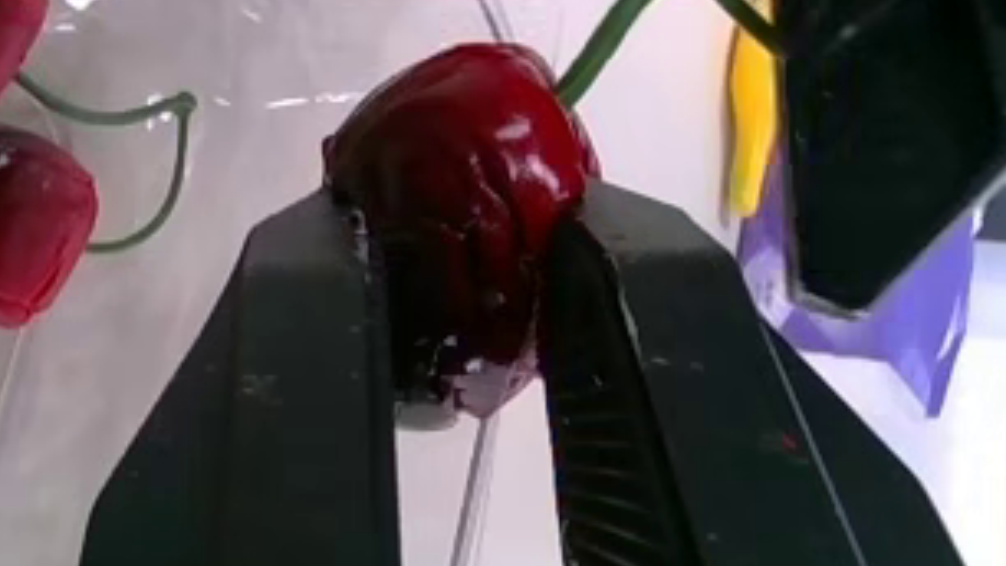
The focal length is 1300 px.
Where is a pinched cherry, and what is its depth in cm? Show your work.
Pixel: (458, 182)
Endpoints: (423, 64), (532, 371)
Span in the image = √((532 − 423)² + (371 − 64)²) = 326 px
Real span ≈ 2.4 cm
Distance from the camera = focal length × real span ÷ span in the image = 1300 × 2.4 ÷ 326 = 9.6 cm
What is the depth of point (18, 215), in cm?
17.9
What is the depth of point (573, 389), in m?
0.086
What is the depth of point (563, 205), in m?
0.095
